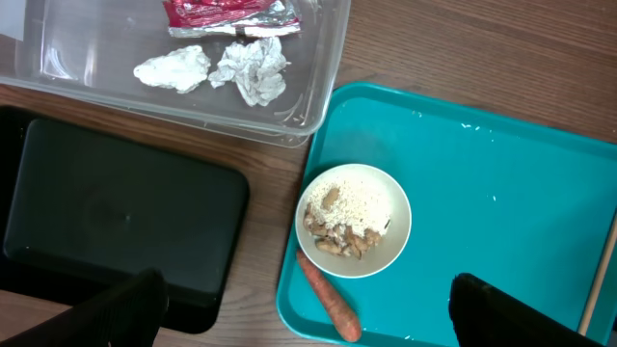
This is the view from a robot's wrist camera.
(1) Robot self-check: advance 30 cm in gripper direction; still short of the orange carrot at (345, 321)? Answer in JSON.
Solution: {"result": false}
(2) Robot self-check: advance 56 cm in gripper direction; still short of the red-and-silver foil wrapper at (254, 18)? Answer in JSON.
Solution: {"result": false}
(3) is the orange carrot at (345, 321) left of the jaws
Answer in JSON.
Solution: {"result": false}
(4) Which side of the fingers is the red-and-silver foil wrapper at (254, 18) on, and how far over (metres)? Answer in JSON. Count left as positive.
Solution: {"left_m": 0.054}
